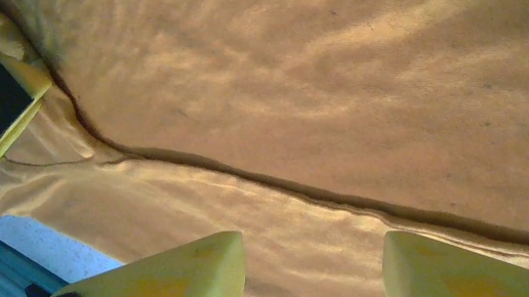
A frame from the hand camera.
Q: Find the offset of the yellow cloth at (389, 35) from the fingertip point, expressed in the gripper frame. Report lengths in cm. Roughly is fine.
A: right: 3 cm / up: 3 cm / forward: 8 cm
